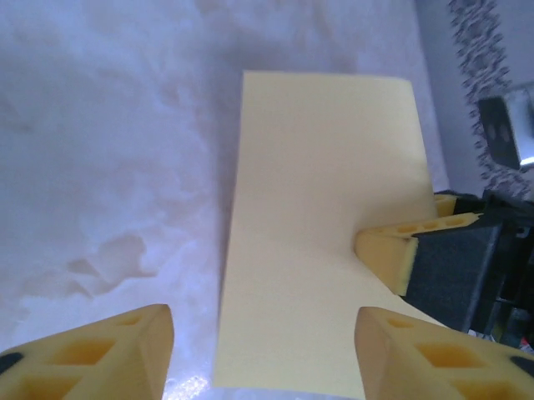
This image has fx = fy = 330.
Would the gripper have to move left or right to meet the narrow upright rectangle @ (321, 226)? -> right
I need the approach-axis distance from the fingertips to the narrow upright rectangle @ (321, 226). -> 10.2 cm
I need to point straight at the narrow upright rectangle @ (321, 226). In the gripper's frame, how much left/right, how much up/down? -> right: 3.4 cm, down: 2.7 cm
